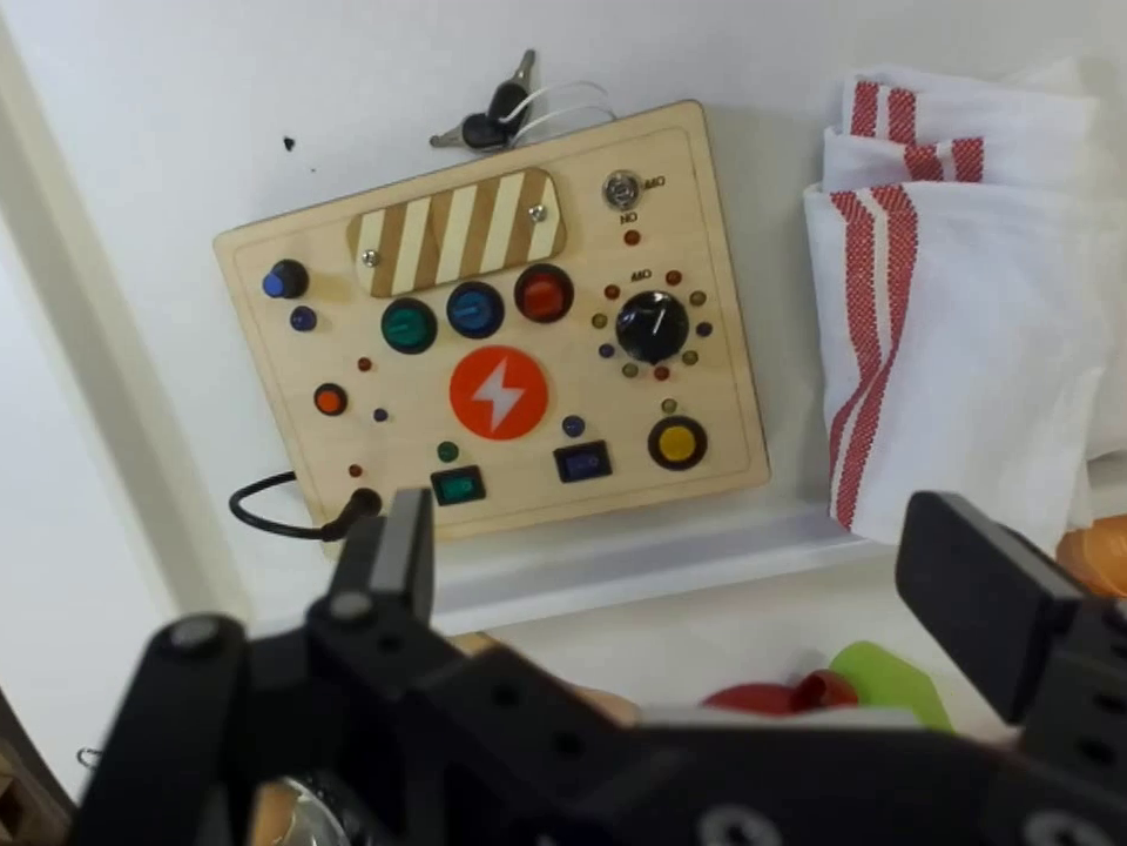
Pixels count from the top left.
To fit around the red knob at column 544, row 294, the fingers should spread 0.02 m.
In this image, the depth of the yellow button at column 676, row 443 is roughly 0.34 m.
The real-world width of the black dial at column 653, row 328 is close to 0.03 m.
The striped plate at column 458, row 230 and the yellow button at column 676, row 443 sit about 0.12 m from each other.
